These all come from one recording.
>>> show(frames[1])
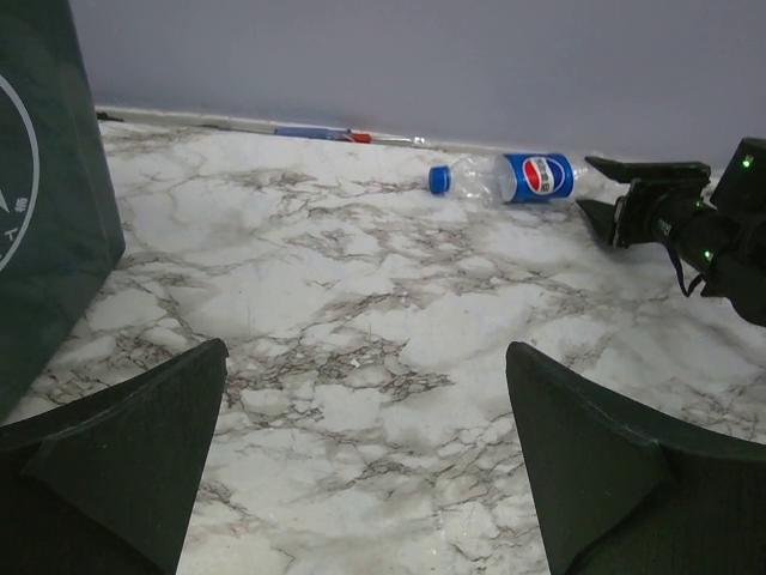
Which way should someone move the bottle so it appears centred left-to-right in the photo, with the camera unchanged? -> left
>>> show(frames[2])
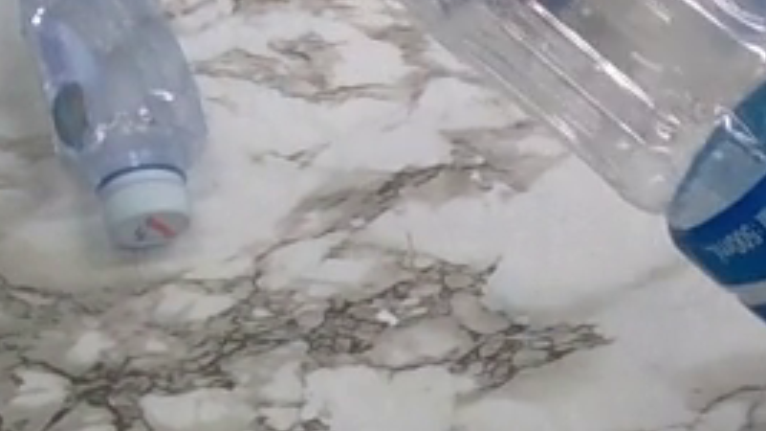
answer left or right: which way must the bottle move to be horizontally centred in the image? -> right
